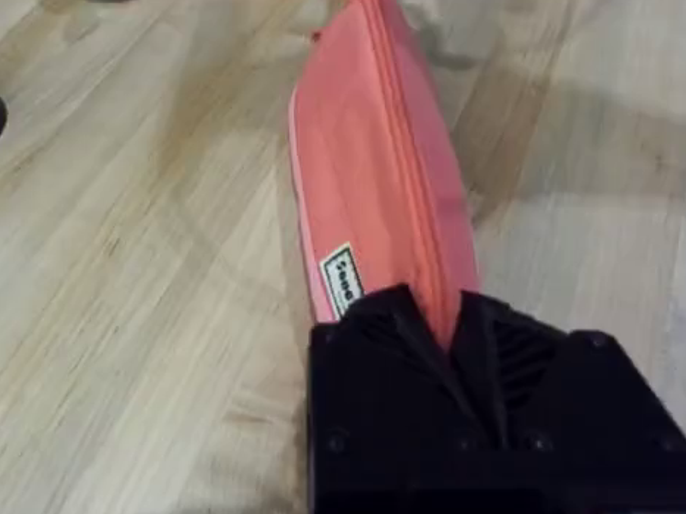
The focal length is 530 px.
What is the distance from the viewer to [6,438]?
236mm

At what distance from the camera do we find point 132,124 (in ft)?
1.086

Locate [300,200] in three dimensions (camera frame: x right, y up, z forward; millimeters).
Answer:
(-20, 26, 246)

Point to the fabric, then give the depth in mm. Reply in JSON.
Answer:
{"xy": [384, 182], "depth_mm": 207}

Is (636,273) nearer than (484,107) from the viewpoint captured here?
Yes

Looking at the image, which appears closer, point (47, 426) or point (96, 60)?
point (47, 426)

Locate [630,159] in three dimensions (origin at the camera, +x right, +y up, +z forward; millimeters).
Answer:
(174, 59, 340)

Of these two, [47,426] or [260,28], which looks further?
[260,28]

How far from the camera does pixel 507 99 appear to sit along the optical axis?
35.9 cm

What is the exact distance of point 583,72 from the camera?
37.5 centimetres

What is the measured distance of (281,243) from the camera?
296mm

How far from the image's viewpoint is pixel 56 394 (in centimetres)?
24.7

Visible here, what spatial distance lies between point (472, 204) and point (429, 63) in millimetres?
116

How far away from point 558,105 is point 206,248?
0.800 feet

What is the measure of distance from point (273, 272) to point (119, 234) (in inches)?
3.57

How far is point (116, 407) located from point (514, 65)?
327mm

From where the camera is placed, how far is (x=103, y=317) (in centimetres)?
26.8

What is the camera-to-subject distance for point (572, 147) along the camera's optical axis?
0.342 m
